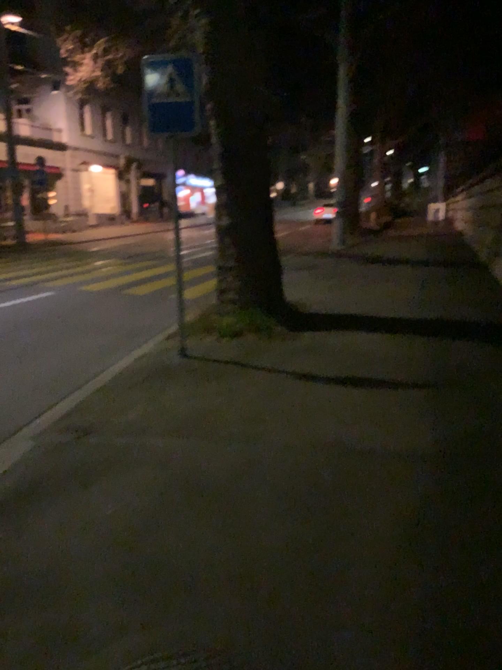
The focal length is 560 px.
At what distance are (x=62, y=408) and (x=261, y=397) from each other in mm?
1664

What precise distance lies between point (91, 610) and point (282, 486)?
49.7 inches

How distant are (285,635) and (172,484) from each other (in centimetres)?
135

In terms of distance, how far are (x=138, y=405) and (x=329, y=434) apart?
1664mm

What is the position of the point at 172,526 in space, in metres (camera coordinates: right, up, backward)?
(-0.39, -1.01, -2.85)

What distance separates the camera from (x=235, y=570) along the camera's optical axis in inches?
97.9

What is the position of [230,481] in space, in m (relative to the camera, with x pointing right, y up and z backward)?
(-0.12, -0.90, -3.29)

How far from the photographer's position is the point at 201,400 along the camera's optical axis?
4.73 m

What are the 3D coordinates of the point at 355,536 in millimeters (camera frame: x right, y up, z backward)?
(507, -1002, -2699)

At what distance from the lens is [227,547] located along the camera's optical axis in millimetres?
2660

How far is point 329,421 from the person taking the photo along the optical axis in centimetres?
416

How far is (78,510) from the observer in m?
3.04

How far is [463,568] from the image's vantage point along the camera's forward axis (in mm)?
2430

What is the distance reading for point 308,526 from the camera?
2801mm

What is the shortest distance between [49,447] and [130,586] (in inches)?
69.8

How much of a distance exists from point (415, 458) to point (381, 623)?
146 centimetres

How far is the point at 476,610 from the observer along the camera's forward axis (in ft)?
7.17

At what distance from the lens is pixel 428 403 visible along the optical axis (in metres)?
4.38
